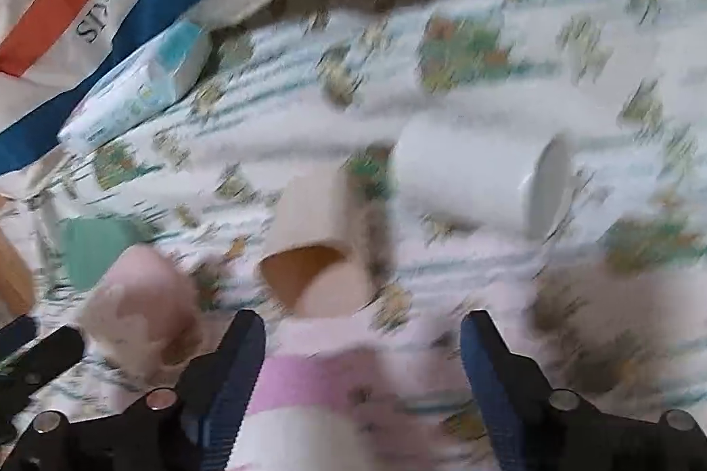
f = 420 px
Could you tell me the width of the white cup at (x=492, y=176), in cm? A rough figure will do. 7 cm
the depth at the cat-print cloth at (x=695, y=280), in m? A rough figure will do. 0.19 m
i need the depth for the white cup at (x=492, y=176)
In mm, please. 251 mm
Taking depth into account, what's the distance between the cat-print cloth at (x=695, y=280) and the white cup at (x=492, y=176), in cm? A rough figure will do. 15 cm
